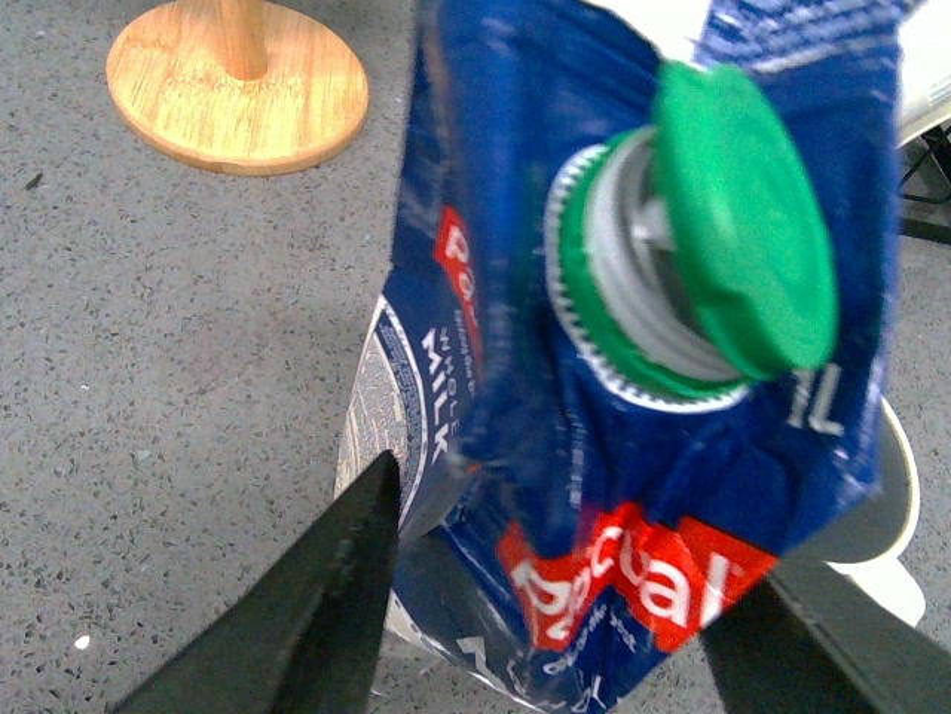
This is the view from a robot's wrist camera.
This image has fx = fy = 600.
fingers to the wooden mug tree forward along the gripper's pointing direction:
258mm
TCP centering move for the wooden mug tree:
left 130mm; up 39mm
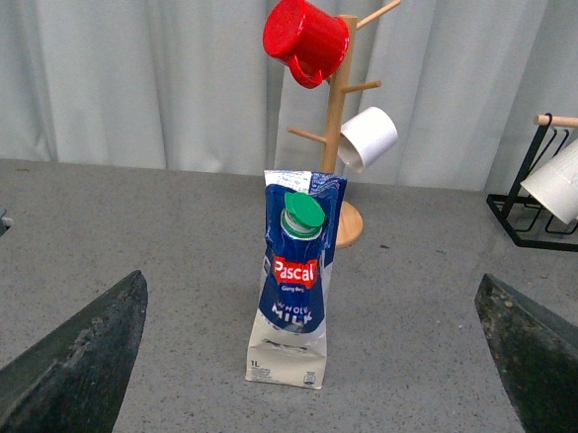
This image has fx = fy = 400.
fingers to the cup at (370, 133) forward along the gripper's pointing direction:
417mm
